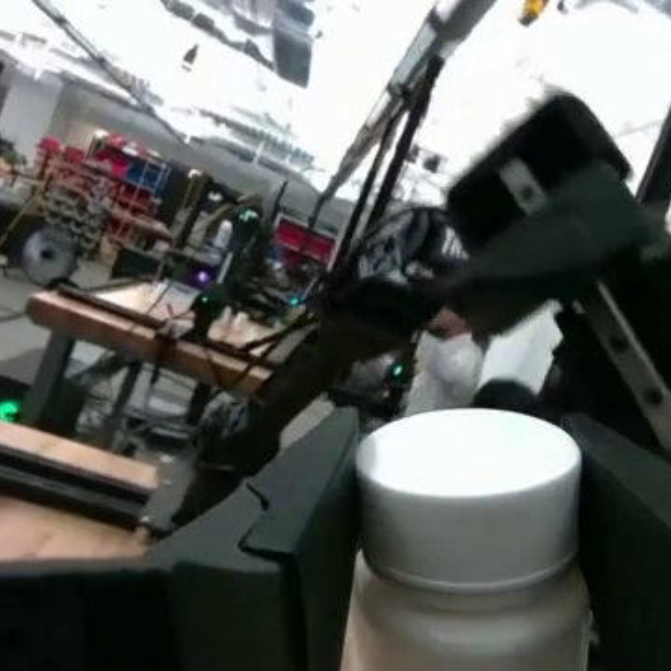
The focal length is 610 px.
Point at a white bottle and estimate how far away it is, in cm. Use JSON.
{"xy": [470, 597], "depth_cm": 8.3}
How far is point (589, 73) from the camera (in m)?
3.62
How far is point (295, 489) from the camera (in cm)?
7.6
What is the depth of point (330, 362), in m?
0.56
